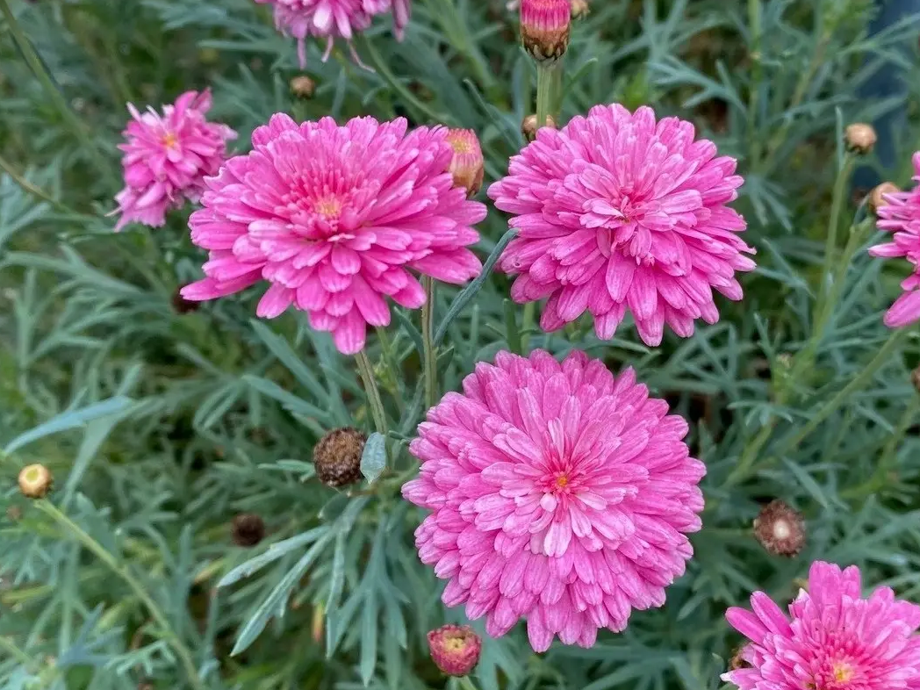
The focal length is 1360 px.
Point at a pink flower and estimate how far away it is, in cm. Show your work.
Pixel: (553, 497)
Edge pixels: (448, 393), (664, 602)
Size in pixels = √((664 − 448)² + (602 − 393)²) = 301 px
Physical size ≈ 5.1 cm
Depth = focal length × physical size / size in pixels = 1360 × 5.1 / 301 = 23.0 cm
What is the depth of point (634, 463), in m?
0.233
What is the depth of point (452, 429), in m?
0.234
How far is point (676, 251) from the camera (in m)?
0.227
